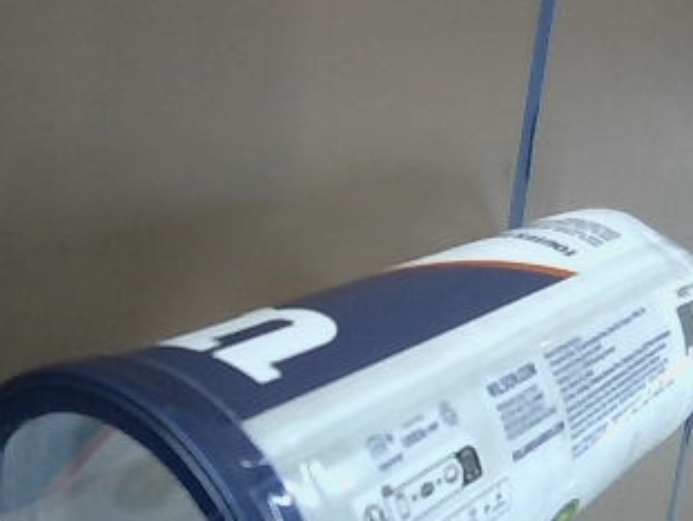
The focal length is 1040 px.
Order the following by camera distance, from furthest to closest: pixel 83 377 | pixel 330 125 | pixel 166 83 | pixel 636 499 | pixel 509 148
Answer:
pixel 636 499 → pixel 509 148 → pixel 330 125 → pixel 166 83 → pixel 83 377

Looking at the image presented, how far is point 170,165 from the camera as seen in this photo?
0.218m

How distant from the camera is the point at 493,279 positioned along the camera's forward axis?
227 millimetres

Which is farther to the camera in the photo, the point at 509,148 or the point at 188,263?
the point at 509,148

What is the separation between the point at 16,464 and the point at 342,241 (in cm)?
11.3

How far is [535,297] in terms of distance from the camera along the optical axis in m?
0.228

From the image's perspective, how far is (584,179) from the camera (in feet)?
1.264

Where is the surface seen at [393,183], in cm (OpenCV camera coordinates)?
(1.3, -2.1, 28.4)

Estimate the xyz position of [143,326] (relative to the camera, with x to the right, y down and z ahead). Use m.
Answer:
(-0.042, 0.014, 0.218)

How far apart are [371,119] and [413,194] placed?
31 millimetres

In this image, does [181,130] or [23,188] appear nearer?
[23,188]

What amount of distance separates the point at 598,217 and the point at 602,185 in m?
0.116

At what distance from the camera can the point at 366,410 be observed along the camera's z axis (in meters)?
0.172

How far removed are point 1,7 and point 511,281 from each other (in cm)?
11.5

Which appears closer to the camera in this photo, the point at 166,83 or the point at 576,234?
the point at 166,83

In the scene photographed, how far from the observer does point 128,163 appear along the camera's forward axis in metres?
0.208

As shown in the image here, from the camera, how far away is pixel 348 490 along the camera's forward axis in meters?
0.160

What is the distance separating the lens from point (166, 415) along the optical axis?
151 millimetres

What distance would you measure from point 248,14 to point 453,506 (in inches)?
4.49

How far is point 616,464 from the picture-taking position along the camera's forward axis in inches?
9.65

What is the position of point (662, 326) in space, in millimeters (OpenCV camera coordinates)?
(81, 17, 264)

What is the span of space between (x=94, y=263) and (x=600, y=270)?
0.122 meters

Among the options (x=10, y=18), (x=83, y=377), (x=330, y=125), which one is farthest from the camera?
(x=330, y=125)
